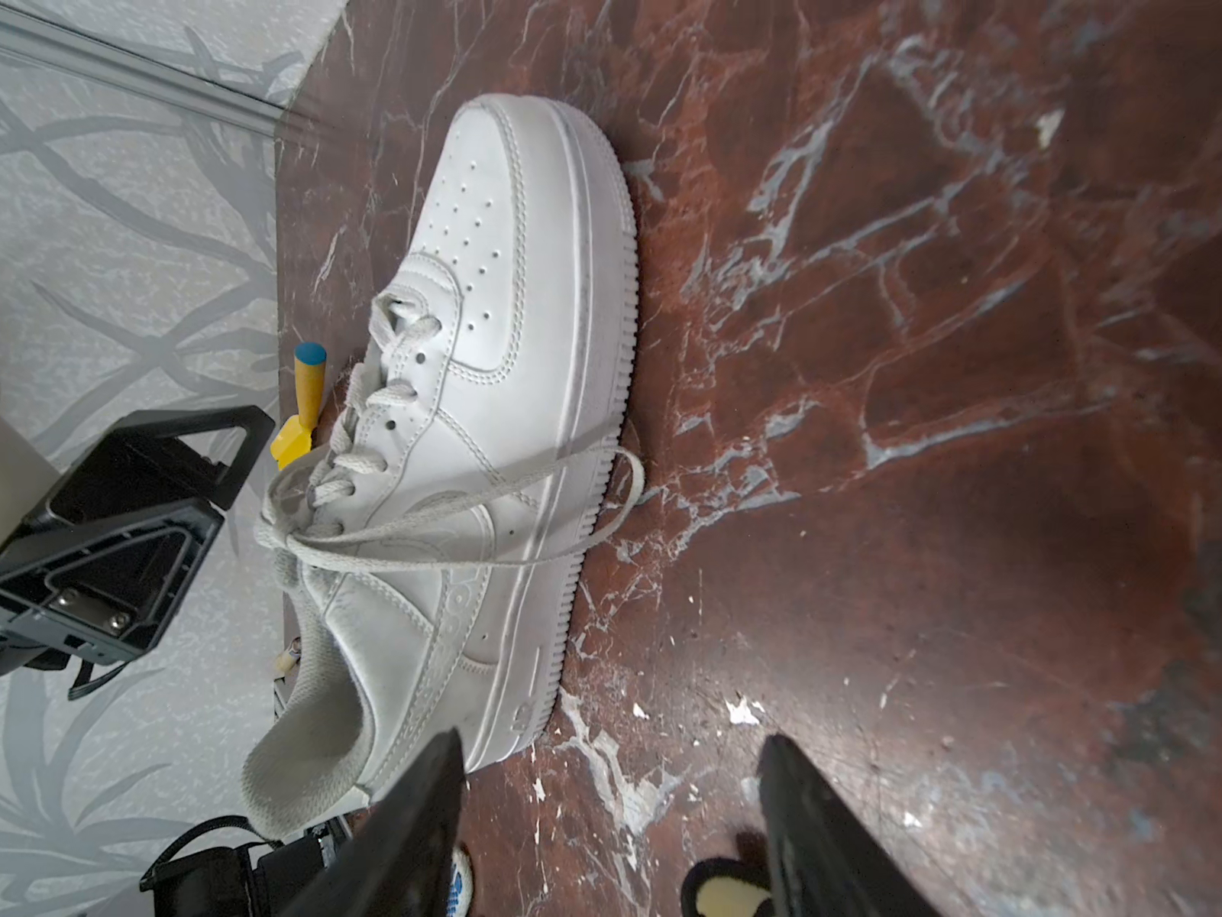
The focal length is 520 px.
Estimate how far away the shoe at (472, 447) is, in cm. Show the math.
True size ≈ 26.1 cm
Edges: (319, 818), (602, 135)
Size in pixels = √((602 - 319)² + (818 - 135)²) = 739 px
Depth = focal length × true size / size in pixels = 520 × 26.1 / 739 = 18.4 cm
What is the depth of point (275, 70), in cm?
60.1
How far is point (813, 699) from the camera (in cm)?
15.5
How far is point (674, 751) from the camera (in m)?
0.20
